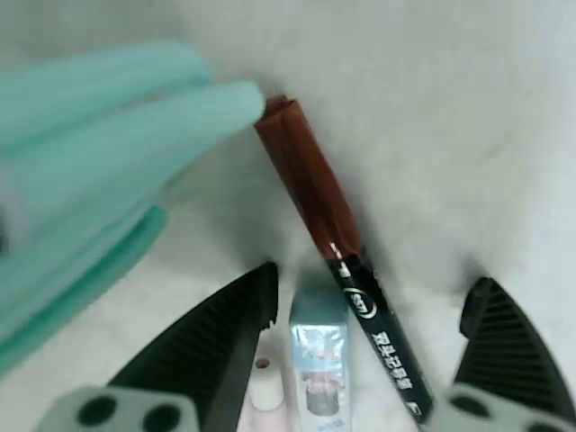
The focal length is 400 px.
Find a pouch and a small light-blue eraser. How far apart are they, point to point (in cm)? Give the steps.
Pouch: at (100, 135), depth ≈ 10.5 cm
Small light-blue eraser: at (317, 346), depth ≈ 12.5 cm
Offset in the image plane ≈ 8.3 cm
Depth offset = 12.5 − 10.5 = 2.0 cm
Distance = √(offset in the image plane² + depth offset²) = √(8.3² + 2.0²) = 8.5 cm
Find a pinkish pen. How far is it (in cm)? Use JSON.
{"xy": [265, 388], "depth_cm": 14.6}
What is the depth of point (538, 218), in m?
0.111
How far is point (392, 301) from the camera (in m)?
0.130
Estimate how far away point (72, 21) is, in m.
0.098
